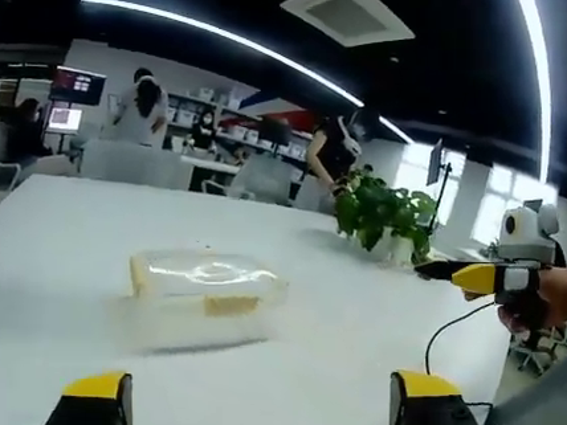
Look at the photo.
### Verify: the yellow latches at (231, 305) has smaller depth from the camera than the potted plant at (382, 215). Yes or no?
yes

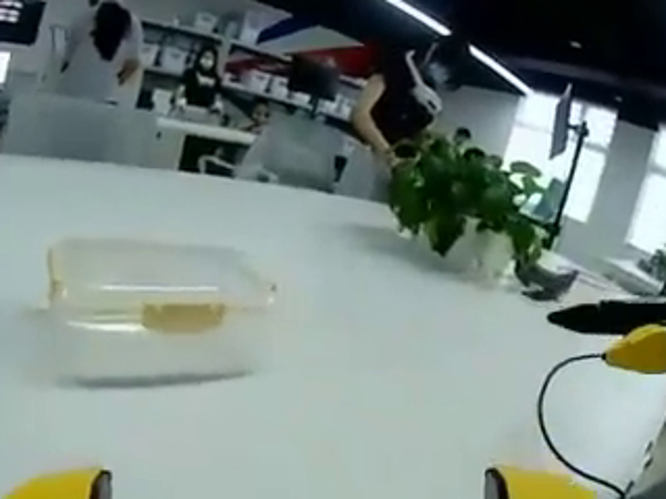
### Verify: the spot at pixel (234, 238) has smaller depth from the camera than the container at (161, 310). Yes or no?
no

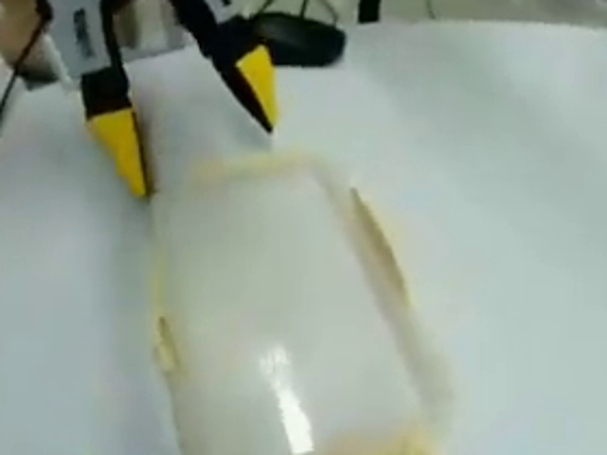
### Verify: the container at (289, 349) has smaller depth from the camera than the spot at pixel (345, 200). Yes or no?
yes

